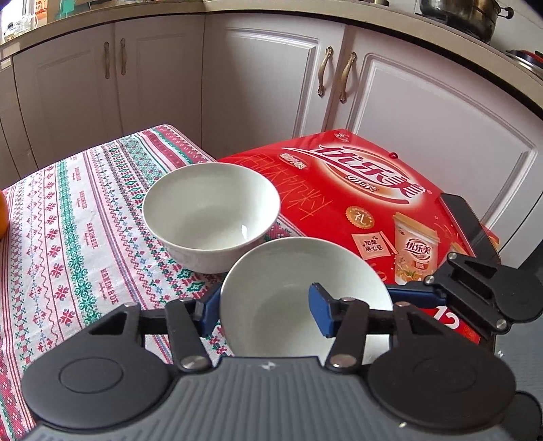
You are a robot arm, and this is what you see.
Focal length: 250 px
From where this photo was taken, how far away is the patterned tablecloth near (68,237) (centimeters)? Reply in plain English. The patterned tablecloth near (68,237) appears at a camera distance of 20.7 centimeters.
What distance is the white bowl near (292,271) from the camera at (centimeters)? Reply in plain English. The camera sees the white bowl near (292,271) at a depth of 17.2 centimeters.
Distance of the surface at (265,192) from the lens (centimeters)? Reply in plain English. From the lens, the surface at (265,192) is about 21.8 centimeters away.
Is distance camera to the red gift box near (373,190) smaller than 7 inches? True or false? false
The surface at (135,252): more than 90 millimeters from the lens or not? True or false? true
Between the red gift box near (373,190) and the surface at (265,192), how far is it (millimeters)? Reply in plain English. The surface at (265,192) and the red gift box near (373,190) are 213 millimeters apart.
